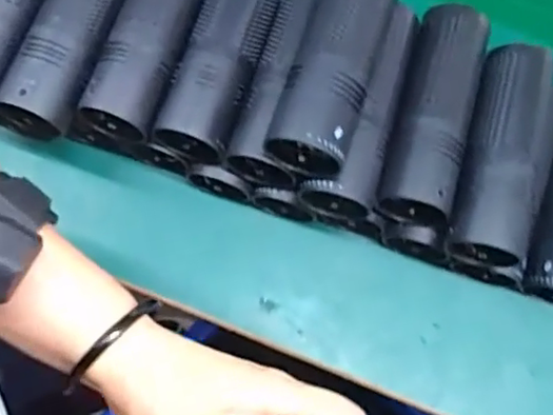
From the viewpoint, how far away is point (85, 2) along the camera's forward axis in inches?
19.36

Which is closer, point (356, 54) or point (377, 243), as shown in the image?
point (356, 54)

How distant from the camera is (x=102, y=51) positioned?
0.484 metres

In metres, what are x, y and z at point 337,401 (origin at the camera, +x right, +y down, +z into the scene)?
(0.029, 0.093, 0.314)

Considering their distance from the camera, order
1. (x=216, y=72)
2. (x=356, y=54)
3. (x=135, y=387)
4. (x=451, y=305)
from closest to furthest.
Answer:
1. (x=135, y=387)
2. (x=356, y=54)
3. (x=216, y=72)
4. (x=451, y=305)

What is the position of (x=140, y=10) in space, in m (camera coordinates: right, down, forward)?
(-0.101, -0.147, 0.486)

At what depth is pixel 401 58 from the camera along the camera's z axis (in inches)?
19.46

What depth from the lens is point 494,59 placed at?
50.4 cm

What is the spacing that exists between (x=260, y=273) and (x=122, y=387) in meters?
0.252

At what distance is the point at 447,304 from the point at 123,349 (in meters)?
0.313

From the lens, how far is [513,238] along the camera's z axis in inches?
17.99

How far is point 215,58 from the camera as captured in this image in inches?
18.64

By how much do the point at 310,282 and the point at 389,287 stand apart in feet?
0.214

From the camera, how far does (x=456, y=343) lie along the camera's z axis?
0.534 metres

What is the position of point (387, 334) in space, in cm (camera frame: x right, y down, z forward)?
(9.0, 10.3, 53.7)

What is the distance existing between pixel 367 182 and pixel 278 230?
0.371ft

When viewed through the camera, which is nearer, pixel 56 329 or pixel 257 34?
pixel 56 329

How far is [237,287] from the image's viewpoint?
0.543m

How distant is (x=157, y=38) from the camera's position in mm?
482

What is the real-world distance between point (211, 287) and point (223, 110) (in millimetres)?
153

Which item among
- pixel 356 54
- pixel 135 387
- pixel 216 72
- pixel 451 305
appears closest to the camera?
pixel 135 387

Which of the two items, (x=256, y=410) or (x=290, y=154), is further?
(x=290, y=154)

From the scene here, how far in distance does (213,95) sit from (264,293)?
17.3cm
